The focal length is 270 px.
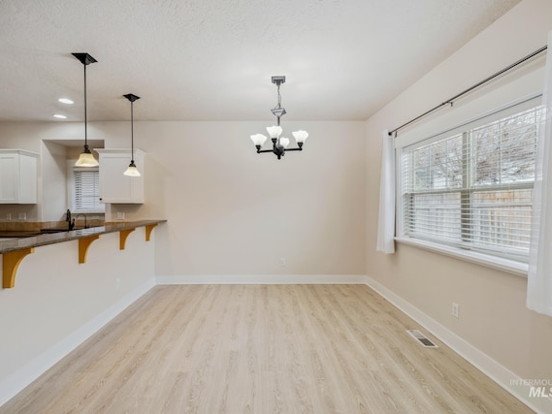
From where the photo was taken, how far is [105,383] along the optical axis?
198 centimetres

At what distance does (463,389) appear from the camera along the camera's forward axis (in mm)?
1973

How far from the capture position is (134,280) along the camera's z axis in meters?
3.79

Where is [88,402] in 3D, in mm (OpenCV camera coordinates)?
(-1255, 1310, 1785)

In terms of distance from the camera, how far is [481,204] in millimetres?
2346

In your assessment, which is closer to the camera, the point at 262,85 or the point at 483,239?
the point at 483,239

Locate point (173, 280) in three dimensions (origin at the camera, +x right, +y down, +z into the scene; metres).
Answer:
(-1.72, 1.23, 4.49)

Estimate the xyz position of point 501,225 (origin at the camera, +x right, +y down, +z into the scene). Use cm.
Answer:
(175, 14, 216)

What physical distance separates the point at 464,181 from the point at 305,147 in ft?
8.25

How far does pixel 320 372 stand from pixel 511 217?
1861mm

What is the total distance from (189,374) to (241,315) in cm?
116

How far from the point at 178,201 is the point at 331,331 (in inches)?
122

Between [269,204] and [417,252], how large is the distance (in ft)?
7.57

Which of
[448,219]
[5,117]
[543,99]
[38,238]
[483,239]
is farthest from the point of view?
[5,117]

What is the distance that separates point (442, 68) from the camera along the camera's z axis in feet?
8.89

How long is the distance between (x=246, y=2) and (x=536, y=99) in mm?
2045

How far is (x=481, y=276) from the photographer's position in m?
2.24

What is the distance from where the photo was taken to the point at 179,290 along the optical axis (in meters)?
4.18

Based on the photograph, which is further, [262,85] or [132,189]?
[132,189]

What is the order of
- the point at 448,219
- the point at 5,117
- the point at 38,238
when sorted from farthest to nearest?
the point at 5,117
the point at 448,219
the point at 38,238

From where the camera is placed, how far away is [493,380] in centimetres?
207

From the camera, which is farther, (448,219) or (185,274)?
(185,274)

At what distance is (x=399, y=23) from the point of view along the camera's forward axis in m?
2.13
